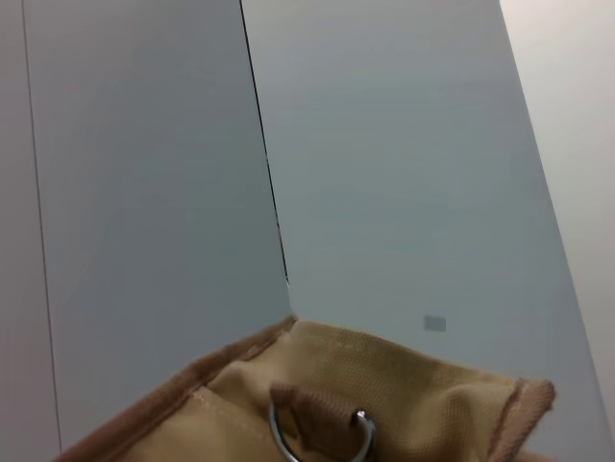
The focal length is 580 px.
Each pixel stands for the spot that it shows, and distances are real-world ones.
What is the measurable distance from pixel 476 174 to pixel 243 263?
386 mm

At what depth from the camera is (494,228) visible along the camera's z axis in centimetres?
88.3

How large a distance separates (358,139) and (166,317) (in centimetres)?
41.8

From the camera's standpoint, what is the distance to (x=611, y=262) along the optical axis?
84.4 centimetres

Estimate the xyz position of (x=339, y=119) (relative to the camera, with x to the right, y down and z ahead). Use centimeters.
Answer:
(5.9, -17.3, 88.9)

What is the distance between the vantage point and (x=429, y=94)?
901 mm

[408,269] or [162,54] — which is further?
[408,269]

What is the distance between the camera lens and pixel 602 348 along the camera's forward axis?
2.795ft

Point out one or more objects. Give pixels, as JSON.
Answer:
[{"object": "small metal ring", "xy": [320, 438]}]

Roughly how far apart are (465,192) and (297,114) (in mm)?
281

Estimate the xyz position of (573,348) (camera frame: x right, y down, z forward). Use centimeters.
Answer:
(39.7, 16.8, 86.4)

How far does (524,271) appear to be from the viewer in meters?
0.877

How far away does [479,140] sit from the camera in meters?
0.898

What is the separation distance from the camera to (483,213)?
886mm

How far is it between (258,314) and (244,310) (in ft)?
0.106

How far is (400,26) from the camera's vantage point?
0.907 m

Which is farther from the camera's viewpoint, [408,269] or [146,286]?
[408,269]
